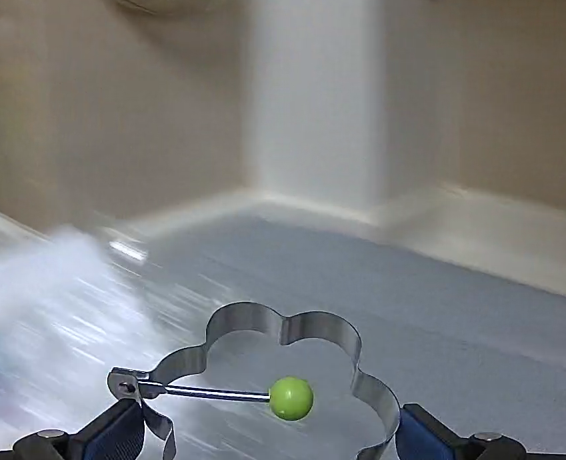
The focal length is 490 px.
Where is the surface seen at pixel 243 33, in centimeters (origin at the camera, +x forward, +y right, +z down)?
(47.9, -3.9, -20.0)

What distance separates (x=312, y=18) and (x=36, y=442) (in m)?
0.43

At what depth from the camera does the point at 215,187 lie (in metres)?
0.49

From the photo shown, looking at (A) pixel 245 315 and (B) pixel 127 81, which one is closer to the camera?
(A) pixel 245 315

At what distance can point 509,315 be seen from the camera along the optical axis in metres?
0.34

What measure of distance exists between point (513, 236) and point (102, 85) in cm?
42.2

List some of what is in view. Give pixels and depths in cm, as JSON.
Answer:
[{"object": "grey-blue mat", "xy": [508, 353], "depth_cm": 30.1}, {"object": "green ball", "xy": [291, 398], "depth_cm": 13.4}]

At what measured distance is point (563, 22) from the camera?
0.40 m

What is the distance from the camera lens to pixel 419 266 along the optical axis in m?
0.40

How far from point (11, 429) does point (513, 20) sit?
540mm

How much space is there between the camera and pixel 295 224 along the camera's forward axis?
491 millimetres

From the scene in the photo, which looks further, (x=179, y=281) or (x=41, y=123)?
(x=179, y=281)

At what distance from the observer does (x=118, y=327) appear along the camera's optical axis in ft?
0.91

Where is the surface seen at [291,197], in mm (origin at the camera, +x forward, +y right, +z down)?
(505, 8, -34)

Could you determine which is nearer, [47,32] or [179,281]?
[47,32]

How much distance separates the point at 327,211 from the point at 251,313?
310mm

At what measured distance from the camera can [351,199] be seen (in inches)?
18.07

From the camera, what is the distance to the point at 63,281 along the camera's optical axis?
11.16 inches
